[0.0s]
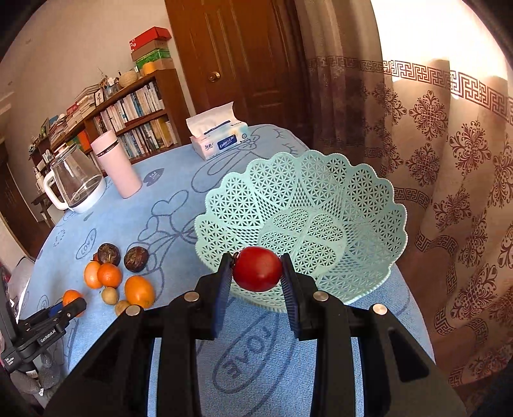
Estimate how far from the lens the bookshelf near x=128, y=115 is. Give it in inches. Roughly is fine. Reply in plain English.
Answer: The estimated depth of the bookshelf near x=128, y=115 from the camera is 42 inches.
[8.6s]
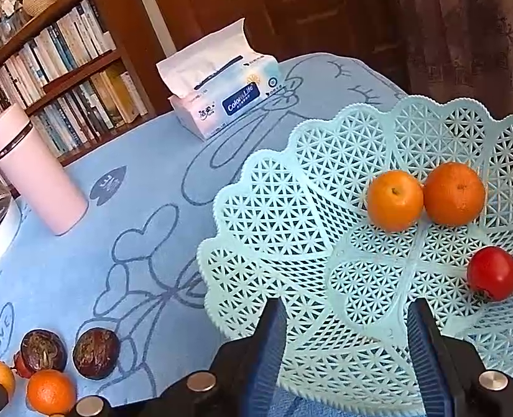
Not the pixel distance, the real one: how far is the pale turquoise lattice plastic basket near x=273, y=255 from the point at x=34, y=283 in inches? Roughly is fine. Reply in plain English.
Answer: Going straight from the pale turquoise lattice plastic basket near x=273, y=255 to the point at x=34, y=283 covers 12 inches.
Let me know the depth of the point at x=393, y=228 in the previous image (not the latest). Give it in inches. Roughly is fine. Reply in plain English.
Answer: The camera depth at the point at x=393, y=228 in the previous image (not the latest) is 6 inches.
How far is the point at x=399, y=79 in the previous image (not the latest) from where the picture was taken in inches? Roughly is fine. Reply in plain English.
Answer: The distance from the camera to the point at x=399, y=79 in the previous image (not the latest) is 13 inches.
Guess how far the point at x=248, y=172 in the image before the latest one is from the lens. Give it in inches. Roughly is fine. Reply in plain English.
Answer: The camera sees the point at x=248, y=172 in the image before the latest one at a depth of 10 inches.
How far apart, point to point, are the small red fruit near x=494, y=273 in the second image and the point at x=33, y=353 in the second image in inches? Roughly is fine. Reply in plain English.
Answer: The Euclidean distance from the small red fruit near x=494, y=273 in the second image to the point at x=33, y=353 in the second image measures 13 inches.
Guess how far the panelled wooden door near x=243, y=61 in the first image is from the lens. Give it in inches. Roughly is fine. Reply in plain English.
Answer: The picture puts the panelled wooden door near x=243, y=61 in the first image at a depth of 38 inches.
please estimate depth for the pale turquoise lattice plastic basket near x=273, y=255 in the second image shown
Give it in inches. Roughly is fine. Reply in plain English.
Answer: The pale turquoise lattice plastic basket near x=273, y=255 in the second image shown appears at a camera distance of 9 inches.
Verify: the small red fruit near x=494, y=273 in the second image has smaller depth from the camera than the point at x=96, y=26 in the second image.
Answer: Yes
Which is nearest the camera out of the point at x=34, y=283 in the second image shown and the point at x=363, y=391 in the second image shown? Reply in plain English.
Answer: The point at x=34, y=283 in the second image shown and the point at x=363, y=391 in the second image shown differ in depth, and the closer of them is the point at x=363, y=391 in the second image shown.
